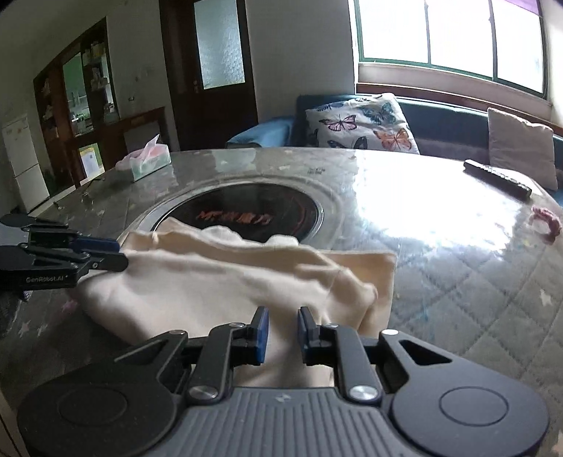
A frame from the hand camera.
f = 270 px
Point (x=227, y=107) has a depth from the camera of 2.2 metres.
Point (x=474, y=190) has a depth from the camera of 0.4 metres.
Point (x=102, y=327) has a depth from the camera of 0.2 metres.
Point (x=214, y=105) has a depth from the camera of 2.3 metres.
